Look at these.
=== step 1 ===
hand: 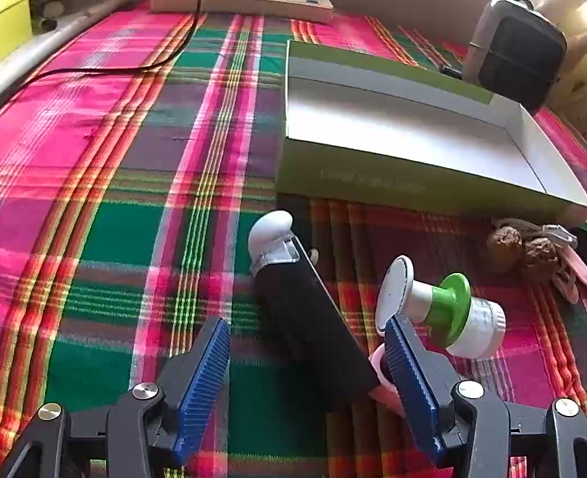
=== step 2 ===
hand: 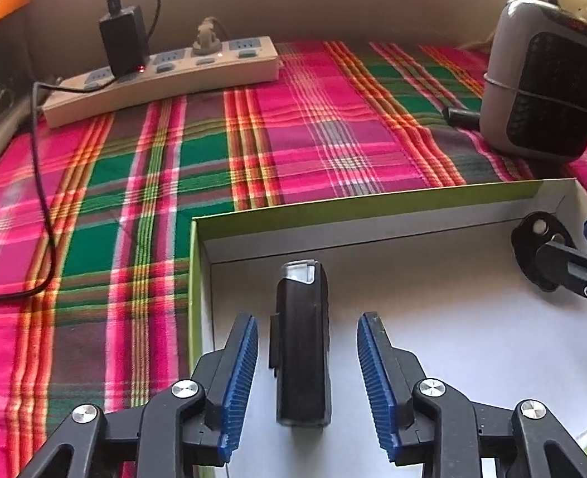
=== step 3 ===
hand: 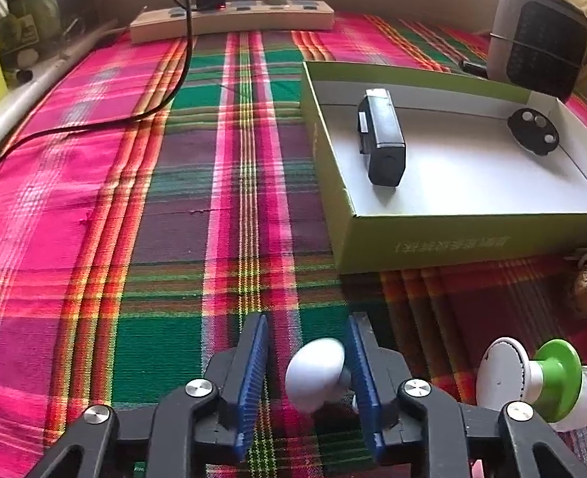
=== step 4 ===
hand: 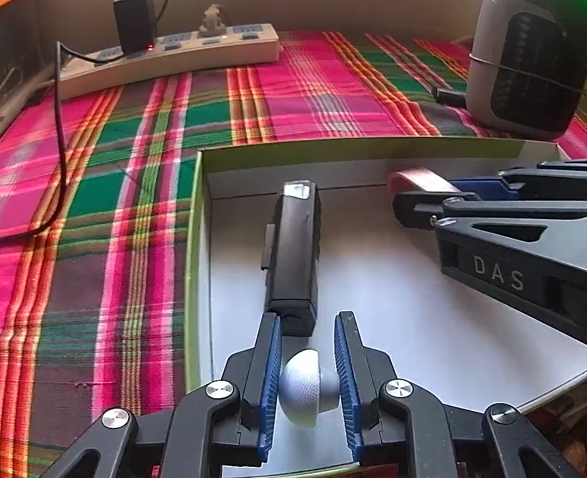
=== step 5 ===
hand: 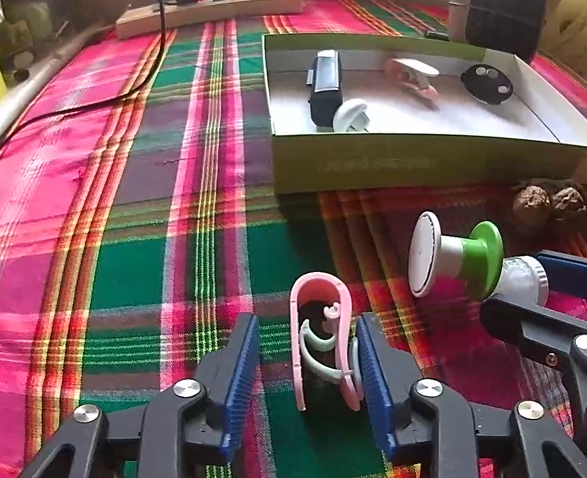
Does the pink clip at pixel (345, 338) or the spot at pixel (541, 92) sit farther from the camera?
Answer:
The spot at pixel (541, 92).
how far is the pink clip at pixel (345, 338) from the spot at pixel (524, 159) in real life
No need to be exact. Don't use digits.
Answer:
Fifteen centimetres.
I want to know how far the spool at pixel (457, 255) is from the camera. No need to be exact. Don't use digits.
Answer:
Twelve centimetres.
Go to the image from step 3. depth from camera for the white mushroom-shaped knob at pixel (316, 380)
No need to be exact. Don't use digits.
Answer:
Ten centimetres.
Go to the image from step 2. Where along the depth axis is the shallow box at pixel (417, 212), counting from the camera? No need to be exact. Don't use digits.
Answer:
Seventeen centimetres.
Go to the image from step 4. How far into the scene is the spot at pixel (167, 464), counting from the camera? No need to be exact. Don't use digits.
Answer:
Five centimetres.
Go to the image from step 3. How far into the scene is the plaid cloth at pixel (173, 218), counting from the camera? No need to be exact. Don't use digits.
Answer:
Sixteen centimetres.
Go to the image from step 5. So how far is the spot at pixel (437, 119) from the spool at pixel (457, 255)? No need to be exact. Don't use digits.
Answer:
Fourteen centimetres.
